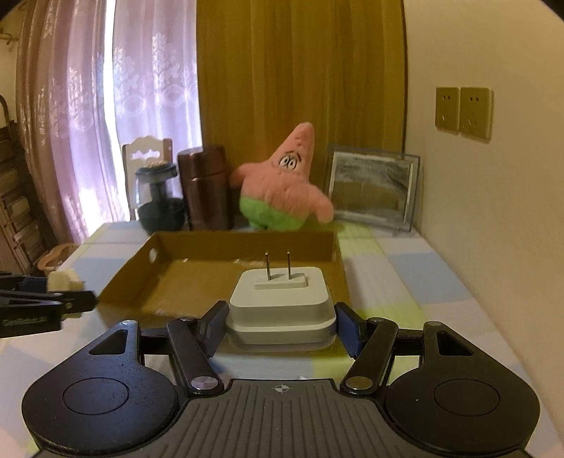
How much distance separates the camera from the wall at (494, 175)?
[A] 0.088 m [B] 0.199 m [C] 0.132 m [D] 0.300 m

D

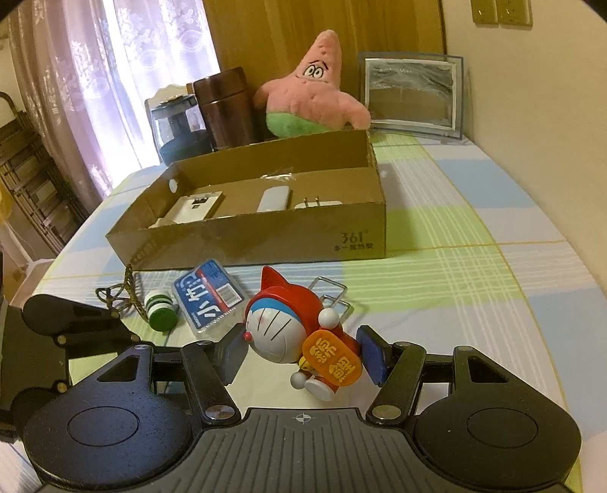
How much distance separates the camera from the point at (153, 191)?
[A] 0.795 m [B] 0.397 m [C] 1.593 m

B

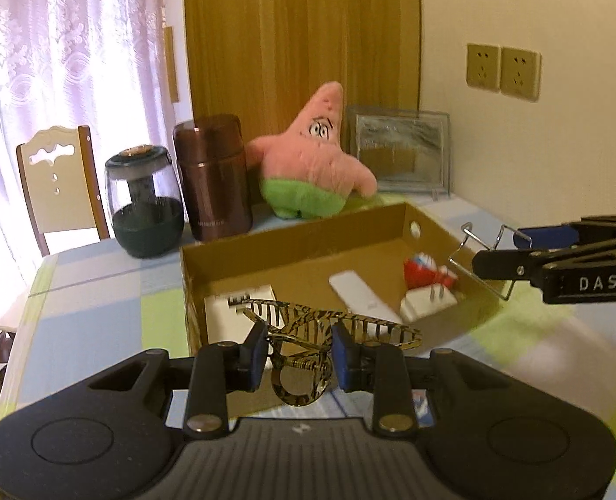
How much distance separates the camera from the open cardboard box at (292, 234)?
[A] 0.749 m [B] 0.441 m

B

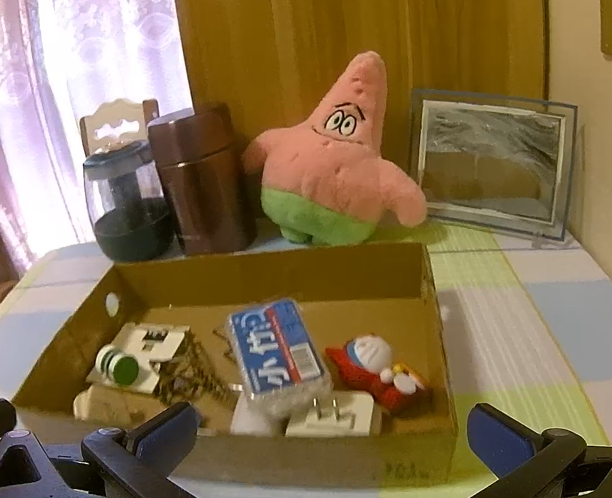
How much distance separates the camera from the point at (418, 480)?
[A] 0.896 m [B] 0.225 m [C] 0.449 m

B

